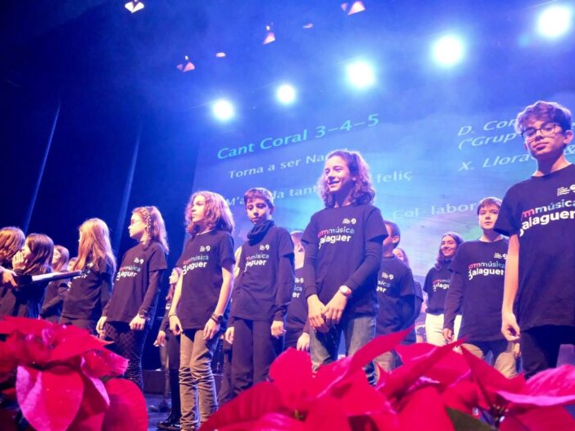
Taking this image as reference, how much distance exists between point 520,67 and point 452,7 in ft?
3.29

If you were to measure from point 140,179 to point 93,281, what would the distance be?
3.85 m

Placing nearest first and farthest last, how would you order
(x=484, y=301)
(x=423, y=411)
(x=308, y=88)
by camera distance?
1. (x=423, y=411)
2. (x=484, y=301)
3. (x=308, y=88)

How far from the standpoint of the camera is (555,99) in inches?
174

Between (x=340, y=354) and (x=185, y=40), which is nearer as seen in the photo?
(x=340, y=354)

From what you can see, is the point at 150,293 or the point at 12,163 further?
the point at 12,163

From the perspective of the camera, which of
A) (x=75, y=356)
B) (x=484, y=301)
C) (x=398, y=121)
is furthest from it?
(x=398, y=121)

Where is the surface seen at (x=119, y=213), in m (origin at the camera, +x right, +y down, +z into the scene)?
(-2.32, -0.03, 6.67)

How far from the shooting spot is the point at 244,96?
699 centimetres

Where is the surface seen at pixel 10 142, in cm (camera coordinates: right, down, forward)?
(-341, -90, 596)

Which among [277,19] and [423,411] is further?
[277,19]

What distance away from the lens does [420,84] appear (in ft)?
17.9

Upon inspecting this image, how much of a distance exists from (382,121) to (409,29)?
1.14 meters

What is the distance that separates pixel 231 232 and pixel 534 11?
4.07 meters

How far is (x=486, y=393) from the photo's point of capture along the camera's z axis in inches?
10.9

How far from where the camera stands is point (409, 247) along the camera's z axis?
15.4ft

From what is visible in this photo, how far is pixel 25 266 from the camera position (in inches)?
155

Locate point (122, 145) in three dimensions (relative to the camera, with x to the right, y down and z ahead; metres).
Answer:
(-2.41, -1.02, 7.04)

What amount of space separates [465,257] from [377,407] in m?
3.04

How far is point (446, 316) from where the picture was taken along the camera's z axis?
310 cm

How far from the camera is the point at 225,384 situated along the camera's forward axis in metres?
2.79

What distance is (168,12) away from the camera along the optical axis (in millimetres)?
5477

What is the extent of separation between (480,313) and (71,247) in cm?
532
